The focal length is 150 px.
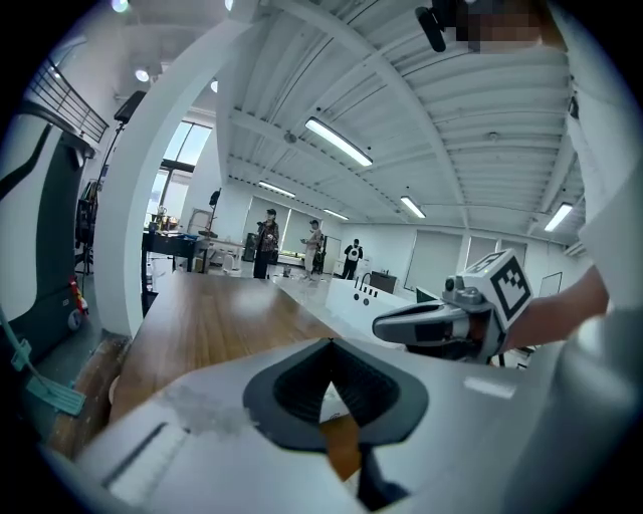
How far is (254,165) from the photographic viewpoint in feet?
11.567

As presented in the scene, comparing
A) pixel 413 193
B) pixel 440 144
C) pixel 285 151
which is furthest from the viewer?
pixel 413 193

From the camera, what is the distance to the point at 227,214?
4.661m

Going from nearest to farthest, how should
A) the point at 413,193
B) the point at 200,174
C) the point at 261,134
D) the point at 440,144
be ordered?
1. the point at 440,144
2. the point at 261,134
3. the point at 413,193
4. the point at 200,174

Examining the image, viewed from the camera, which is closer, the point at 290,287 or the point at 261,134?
the point at 261,134

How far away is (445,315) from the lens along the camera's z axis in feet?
0.441

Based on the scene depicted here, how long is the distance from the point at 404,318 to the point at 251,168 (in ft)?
15.476

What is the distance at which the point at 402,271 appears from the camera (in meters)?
4.564

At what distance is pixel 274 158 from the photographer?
303.1 centimetres

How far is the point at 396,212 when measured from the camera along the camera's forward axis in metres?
4.041

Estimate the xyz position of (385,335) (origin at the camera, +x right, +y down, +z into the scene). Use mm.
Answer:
(69, 88, 160)

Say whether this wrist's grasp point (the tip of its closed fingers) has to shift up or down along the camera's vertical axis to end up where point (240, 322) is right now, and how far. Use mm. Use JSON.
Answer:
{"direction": "down", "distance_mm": 149}

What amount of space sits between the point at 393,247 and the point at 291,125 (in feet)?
14.249

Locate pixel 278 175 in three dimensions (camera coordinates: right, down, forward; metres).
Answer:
(-1.317, -2.411, 3.878)

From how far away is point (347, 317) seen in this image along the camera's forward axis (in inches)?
95.20

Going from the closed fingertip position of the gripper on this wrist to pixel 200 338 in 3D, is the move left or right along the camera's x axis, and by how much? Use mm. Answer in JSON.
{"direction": "left", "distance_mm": 327}

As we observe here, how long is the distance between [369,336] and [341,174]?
301.4 centimetres

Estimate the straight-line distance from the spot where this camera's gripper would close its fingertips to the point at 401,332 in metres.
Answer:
0.092

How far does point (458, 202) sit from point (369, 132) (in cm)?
230.4

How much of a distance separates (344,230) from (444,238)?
3429 millimetres

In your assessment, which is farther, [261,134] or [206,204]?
[206,204]

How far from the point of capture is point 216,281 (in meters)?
0.702

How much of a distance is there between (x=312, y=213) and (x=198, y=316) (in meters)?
5.283

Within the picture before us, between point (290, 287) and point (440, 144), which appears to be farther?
point (290, 287)

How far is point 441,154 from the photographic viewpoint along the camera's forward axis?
5.073ft

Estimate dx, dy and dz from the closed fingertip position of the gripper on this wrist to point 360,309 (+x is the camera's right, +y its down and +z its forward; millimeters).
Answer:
(527, 712, 2146)

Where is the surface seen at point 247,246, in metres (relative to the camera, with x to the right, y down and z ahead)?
(-2.737, -0.486, 5.009)
